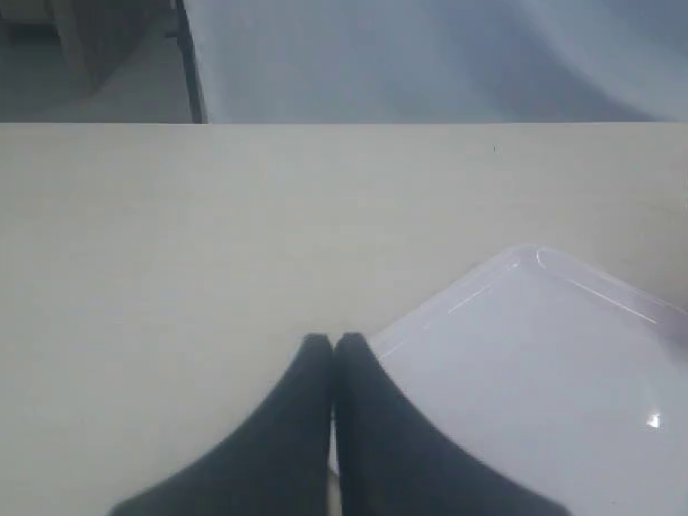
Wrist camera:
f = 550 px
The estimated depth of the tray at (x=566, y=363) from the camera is 360 mm.
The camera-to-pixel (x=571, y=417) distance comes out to 325 mm.
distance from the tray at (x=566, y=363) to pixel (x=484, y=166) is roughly 273 mm
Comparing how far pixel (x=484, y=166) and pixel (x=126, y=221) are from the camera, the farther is pixel (x=484, y=166).
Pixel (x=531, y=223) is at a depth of 492 mm.
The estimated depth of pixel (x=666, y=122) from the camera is 806 mm.
